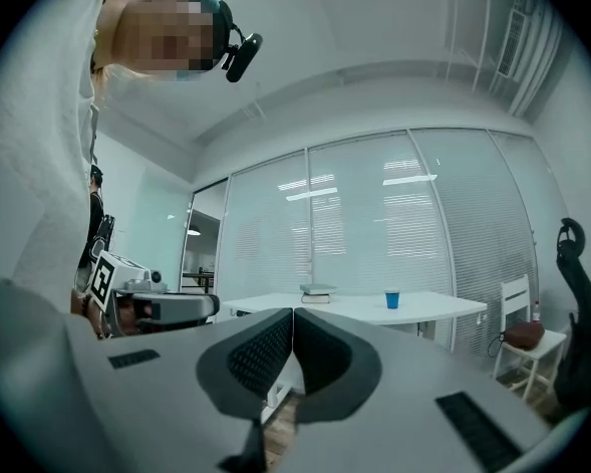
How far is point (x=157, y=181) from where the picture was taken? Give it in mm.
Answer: 1697
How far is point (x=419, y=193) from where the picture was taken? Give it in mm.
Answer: 1006
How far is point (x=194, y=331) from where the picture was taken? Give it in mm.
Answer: 62
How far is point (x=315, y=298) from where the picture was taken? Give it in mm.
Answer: 807
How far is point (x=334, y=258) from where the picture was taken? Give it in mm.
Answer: 1155
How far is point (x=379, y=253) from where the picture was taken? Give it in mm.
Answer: 1043
